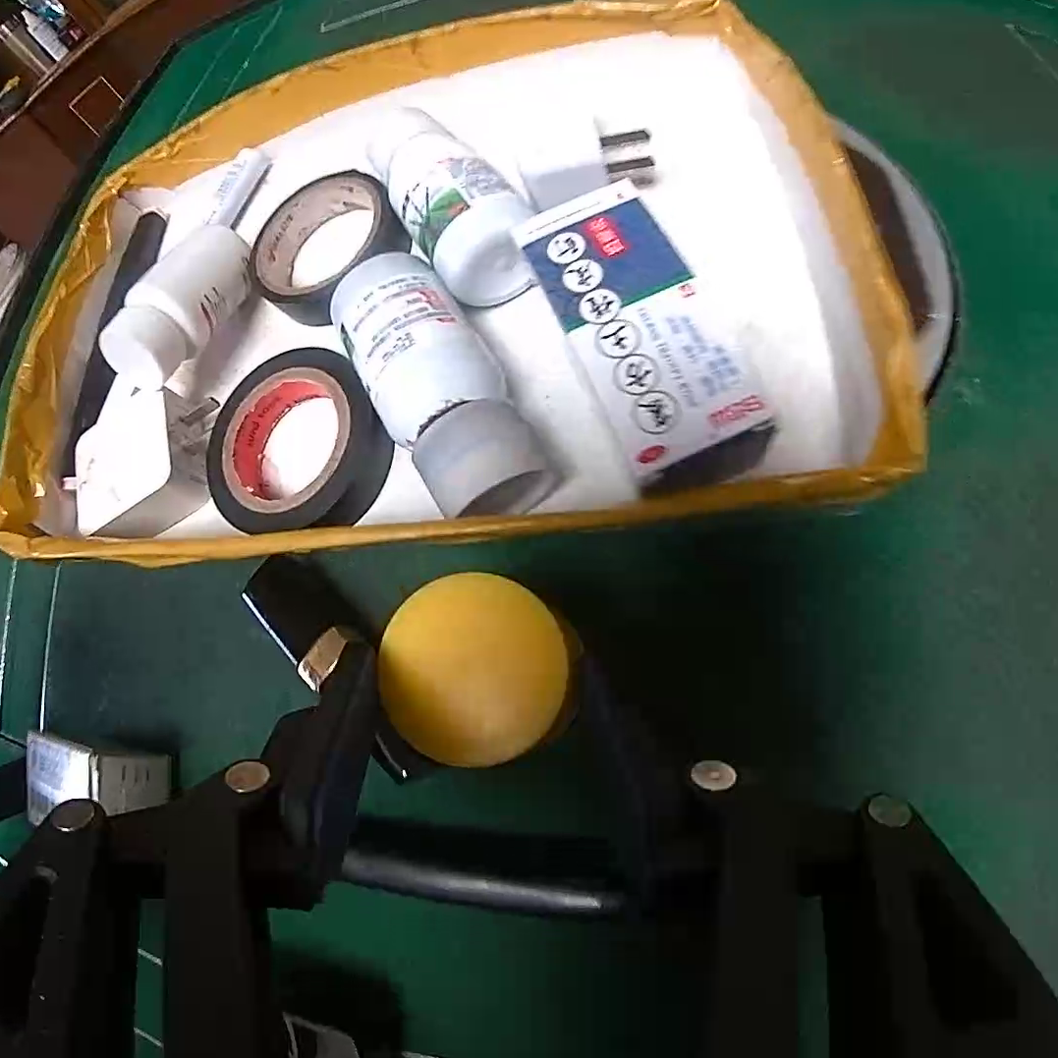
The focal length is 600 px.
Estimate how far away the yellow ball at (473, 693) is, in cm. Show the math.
Real span ≈ 3.7 cm
Opposite edges: (473, 573), (473, 766)
Span in pixels = 766 - 573 = 193 px
Distance from the camera = focal length · real span / span in pixels = 600 · 3.7 / 193 = 11.5 cm
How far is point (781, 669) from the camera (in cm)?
13.0
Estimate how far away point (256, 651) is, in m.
0.174
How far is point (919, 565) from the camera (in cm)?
12.6
